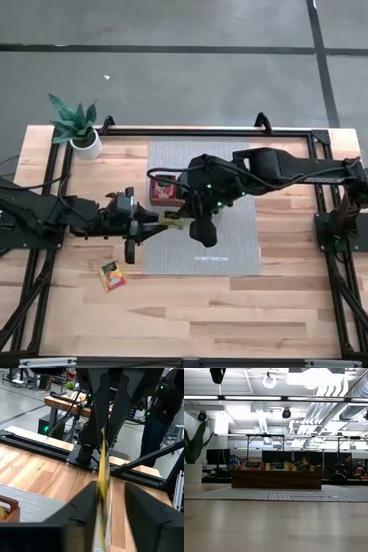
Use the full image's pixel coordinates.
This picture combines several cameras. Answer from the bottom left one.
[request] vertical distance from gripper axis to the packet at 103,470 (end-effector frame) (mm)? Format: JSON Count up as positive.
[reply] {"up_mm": 13}
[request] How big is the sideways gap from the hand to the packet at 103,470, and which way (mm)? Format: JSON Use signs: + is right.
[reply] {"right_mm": -7}
